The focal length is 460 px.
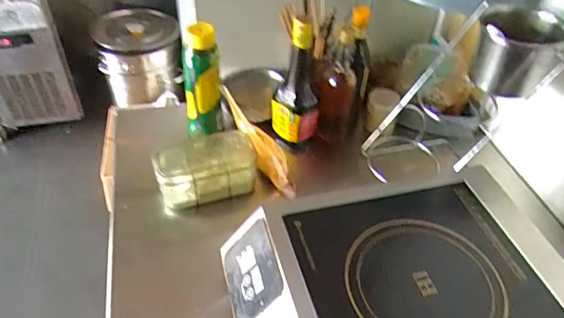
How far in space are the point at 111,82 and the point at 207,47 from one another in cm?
135.2

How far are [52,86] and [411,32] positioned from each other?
153.6cm

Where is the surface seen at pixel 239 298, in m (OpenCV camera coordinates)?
(-0.060, 0.195, 0.639)

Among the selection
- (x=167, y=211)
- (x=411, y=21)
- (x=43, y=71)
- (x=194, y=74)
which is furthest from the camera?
(x=43, y=71)

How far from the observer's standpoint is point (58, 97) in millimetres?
2023

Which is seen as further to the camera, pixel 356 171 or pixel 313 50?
pixel 356 171

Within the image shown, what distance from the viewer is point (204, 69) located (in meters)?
0.887

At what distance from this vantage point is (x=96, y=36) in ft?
6.849

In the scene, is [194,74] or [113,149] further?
[113,149]

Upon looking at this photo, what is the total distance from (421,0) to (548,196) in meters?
0.475

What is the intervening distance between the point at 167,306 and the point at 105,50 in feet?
4.635

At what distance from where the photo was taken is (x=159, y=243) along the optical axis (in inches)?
35.27

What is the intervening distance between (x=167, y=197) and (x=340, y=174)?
39.4cm

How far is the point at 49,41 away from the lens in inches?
67.88

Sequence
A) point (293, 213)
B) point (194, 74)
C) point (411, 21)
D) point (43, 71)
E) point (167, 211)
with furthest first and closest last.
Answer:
1. point (43, 71)
2. point (411, 21)
3. point (194, 74)
4. point (167, 211)
5. point (293, 213)

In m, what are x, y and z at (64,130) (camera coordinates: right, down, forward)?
(-1.036, -0.135, 2.173)

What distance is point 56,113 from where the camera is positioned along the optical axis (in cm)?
203.3

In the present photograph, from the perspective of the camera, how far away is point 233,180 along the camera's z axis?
829 mm

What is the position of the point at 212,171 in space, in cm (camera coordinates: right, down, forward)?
(-12.4, 2.2, 81.3)

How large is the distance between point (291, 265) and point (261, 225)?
0.087 meters

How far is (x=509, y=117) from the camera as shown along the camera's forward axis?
0.753 metres

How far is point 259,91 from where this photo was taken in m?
1.100

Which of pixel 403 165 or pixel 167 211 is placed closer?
pixel 167 211
